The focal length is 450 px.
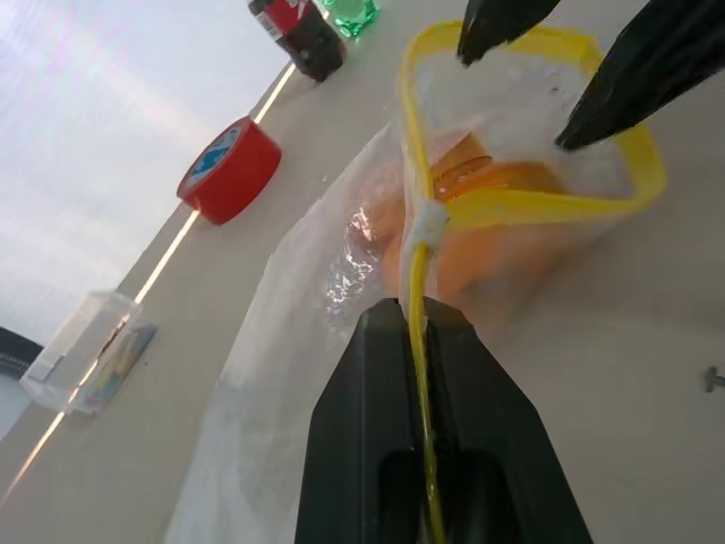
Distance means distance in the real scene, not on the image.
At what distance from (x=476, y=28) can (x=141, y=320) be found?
36.0cm

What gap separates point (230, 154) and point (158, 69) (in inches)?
16.95

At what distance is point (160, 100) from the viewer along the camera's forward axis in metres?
0.732

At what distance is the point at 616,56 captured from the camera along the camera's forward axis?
103 millimetres

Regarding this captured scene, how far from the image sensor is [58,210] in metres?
0.666

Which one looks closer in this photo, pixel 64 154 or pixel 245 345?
pixel 245 345

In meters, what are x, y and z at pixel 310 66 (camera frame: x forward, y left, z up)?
(0.501, 0.058, 0.233)

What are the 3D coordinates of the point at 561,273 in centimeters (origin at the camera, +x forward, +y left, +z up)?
(15.3, -6.7, 0.0)

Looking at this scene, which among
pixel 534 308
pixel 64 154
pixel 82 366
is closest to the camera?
pixel 534 308

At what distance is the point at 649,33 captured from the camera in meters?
0.094

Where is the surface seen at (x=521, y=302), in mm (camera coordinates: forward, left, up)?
(157, -55, -10)

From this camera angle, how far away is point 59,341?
405 millimetres

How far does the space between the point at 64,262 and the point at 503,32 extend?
2.448 feet

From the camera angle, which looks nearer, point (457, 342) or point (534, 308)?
point (457, 342)

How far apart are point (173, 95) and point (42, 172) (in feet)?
0.767

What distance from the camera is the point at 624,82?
4.02 inches

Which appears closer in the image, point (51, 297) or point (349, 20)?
point (349, 20)

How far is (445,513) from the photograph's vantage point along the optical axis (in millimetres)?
63

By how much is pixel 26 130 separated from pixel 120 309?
42.4cm

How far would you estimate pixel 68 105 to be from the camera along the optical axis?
25.95 inches

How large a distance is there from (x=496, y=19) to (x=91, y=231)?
737mm

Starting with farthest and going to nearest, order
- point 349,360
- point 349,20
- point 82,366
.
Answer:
point 349,20 → point 82,366 → point 349,360

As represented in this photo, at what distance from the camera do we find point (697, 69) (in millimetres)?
96
